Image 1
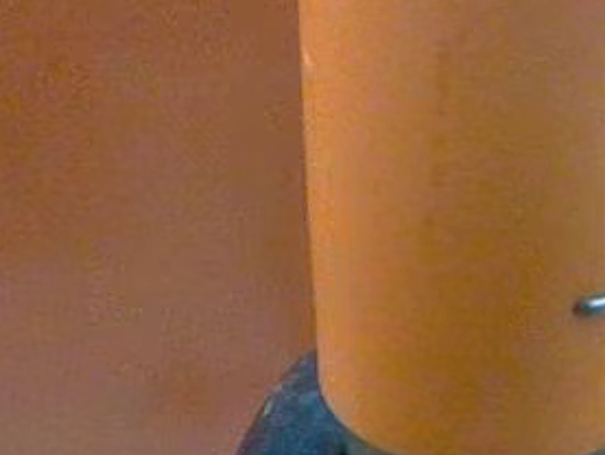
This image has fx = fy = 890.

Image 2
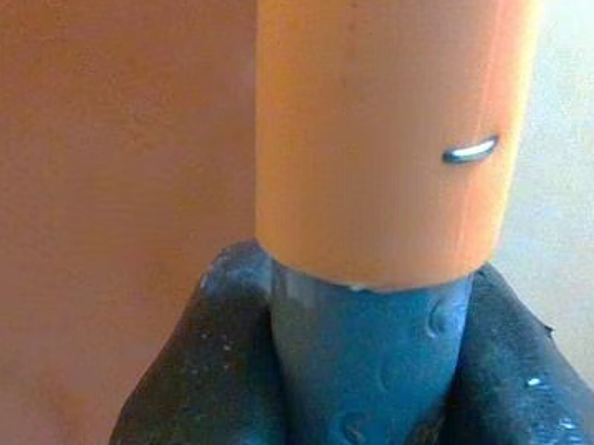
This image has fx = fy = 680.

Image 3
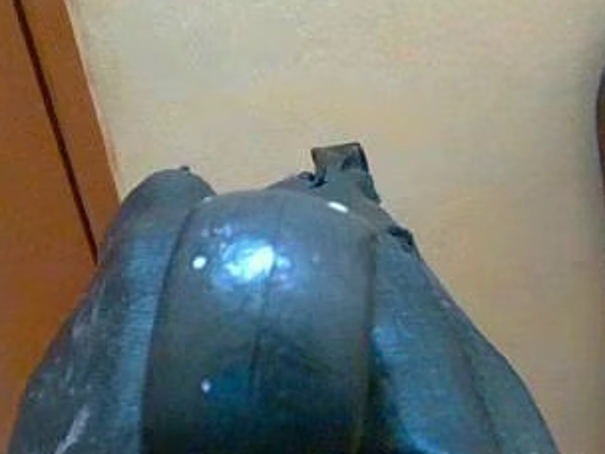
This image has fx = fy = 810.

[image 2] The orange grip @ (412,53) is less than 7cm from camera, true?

Yep

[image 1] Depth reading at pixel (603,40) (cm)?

About 5.7cm

